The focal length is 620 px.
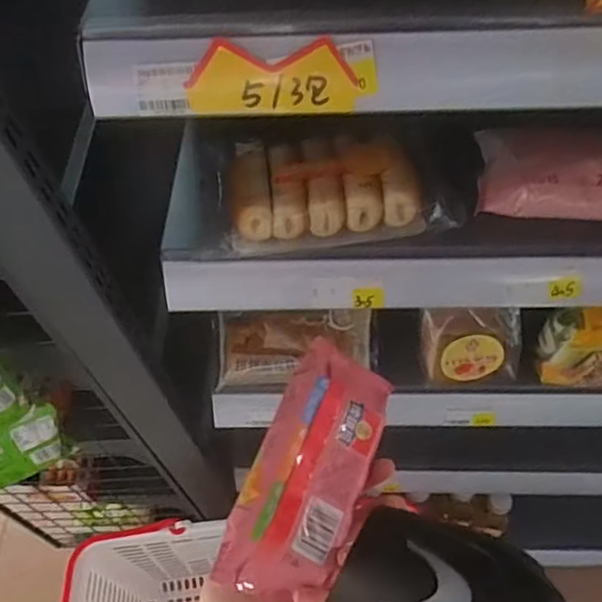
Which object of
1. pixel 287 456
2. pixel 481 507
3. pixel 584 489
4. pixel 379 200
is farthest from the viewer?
pixel 481 507

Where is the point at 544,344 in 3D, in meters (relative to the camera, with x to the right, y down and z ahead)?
(0.261, 0.047, 0.669)

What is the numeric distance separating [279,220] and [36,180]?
0.183 metres

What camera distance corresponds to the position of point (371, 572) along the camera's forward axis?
28.3cm

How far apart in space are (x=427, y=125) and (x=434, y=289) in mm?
149

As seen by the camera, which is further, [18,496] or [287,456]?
[18,496]

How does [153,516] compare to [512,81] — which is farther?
[153,516]

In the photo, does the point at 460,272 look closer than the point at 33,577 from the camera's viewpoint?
Yes

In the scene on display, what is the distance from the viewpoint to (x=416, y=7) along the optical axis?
0.704 m

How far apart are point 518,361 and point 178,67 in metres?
0.489

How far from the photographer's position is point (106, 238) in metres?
0.745

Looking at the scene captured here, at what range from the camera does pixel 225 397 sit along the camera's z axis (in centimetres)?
71.9

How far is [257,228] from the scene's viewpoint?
50.4 cm

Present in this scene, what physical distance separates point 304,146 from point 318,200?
66 millimetres

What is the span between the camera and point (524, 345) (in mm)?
681

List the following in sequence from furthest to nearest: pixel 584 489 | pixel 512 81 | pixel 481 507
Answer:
1. pixel 481 507
2. pixel 584 489
3. pixel 512 81

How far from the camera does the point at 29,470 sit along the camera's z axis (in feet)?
2.120

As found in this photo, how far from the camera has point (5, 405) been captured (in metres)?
0.558

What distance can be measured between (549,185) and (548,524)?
130.3 cm

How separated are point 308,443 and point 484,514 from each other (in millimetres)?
810

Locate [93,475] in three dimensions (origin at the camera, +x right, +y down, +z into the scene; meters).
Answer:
(-0.326, 0.274, 0.959)

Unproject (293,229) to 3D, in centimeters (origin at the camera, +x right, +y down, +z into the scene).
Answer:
(-0.6, -5.9, 50.8)

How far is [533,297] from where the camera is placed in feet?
1.691
